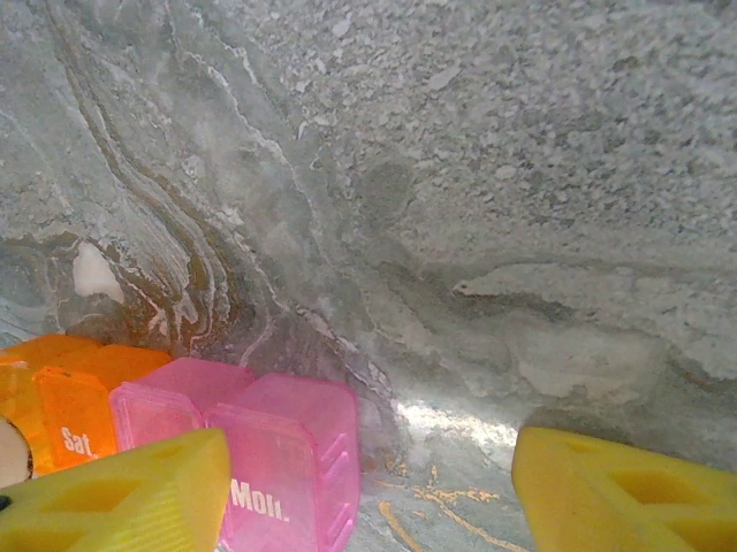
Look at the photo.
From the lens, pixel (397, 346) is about 9.9 cm away.
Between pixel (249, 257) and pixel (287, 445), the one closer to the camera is pixel (287, 445).
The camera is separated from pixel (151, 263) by 12.3 cm.
